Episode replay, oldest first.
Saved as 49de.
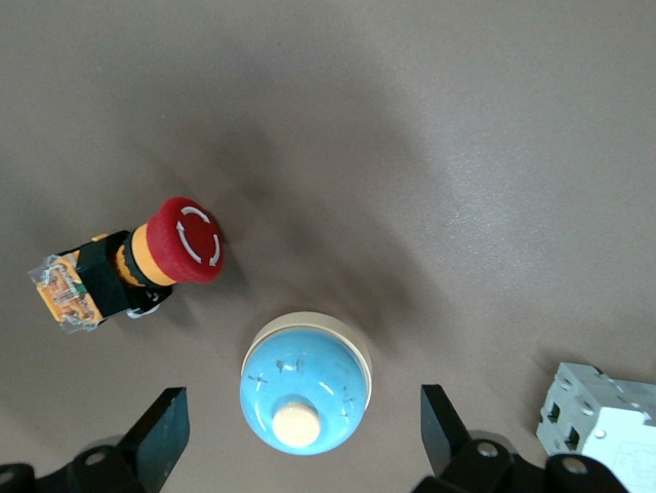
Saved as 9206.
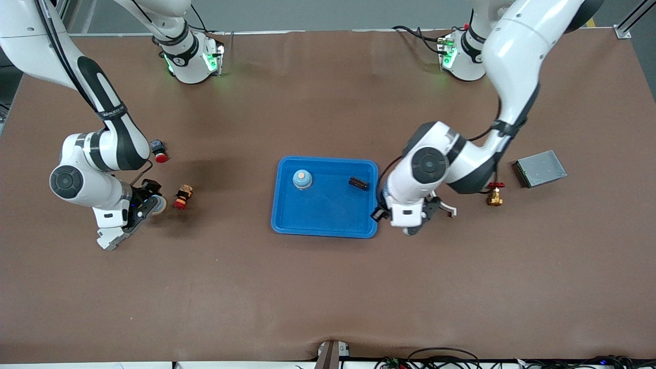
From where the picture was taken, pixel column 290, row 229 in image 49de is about eighteen centimetres away.
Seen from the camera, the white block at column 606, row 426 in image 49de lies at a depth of sixteen centimetres.
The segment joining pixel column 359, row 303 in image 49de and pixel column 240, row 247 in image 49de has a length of six centimetres.
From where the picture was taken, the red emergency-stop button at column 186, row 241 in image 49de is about sixteen centimetres away.
